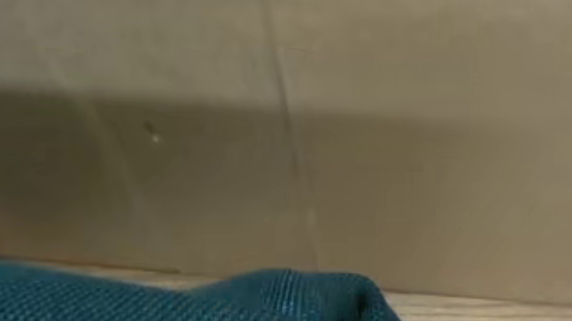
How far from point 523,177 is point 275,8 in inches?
8.48

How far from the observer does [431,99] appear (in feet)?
1.169

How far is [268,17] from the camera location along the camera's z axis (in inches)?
12.61

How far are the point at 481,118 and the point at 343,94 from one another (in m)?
0.087

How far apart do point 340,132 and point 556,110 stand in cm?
13.6

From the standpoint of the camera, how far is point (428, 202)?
451 mm

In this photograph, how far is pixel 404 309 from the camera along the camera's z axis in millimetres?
572

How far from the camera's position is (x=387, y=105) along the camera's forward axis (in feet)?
1.205

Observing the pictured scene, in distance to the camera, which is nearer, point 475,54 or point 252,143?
point 475,54

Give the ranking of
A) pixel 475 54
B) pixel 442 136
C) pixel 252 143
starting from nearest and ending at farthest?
pixel 475 54, pixel 442 136, pixel 252 143

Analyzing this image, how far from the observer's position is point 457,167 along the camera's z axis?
0.409 meters

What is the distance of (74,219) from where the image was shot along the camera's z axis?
1.814ft

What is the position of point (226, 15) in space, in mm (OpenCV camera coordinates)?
(-32, -79, 323)

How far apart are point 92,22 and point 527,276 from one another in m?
0.412

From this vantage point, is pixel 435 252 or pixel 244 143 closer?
pixel 244 143

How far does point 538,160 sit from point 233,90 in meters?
0.206

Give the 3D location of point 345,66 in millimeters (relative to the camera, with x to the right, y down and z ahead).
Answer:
(35, -55, 344)

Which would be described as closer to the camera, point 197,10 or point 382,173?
point 197,10

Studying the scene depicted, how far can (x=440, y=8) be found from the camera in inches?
11.76

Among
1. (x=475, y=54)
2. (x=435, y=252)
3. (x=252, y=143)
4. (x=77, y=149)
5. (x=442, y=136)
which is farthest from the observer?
(x=435, y=252)

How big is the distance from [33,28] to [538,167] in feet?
1.084

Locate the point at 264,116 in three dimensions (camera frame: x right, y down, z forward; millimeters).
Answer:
(-13, -29, 393)

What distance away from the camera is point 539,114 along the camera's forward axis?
353 millimetres
